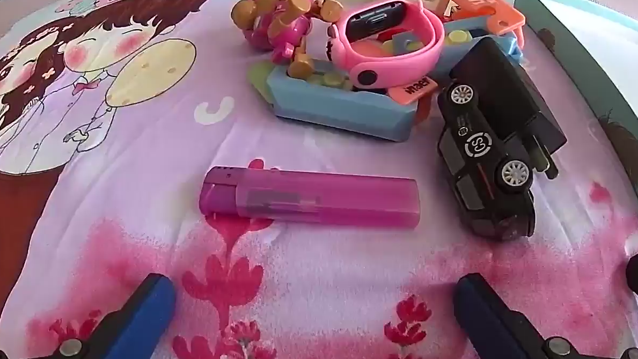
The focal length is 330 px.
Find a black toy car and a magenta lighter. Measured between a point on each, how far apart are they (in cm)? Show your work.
Black toy car: at (485, 167), depth ≈ 10.4 cm
Magenta lighter: at (308, 197), depth ≈ 11.5 cm
Gap in the image plane ≈ 6.3 cm
Depth gap = 11.5 - 10.4 = 1.1 cm
Straight-line distance = √(gap in the image plane² + depth gap²) = √(6.3² + 1.1²) = 6.4 cm
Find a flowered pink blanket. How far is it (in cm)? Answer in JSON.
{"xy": [314, 270], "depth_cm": 10.7}
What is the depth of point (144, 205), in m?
0.123
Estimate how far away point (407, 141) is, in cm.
14.1
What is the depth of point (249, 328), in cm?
9.5
